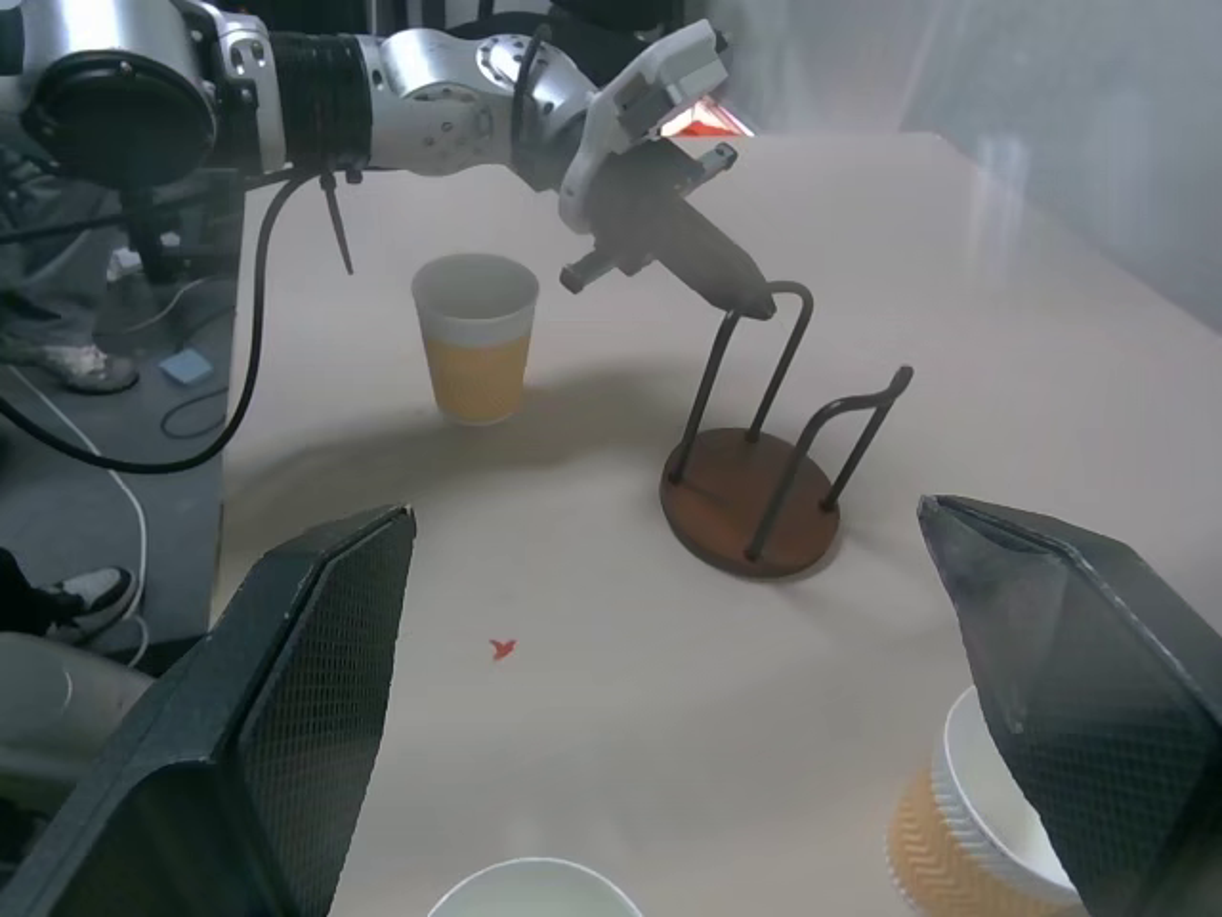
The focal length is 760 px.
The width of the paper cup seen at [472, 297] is 5.9 cm.
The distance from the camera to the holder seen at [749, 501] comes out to 43.9 cm.
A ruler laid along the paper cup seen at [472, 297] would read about 10.3 cm.
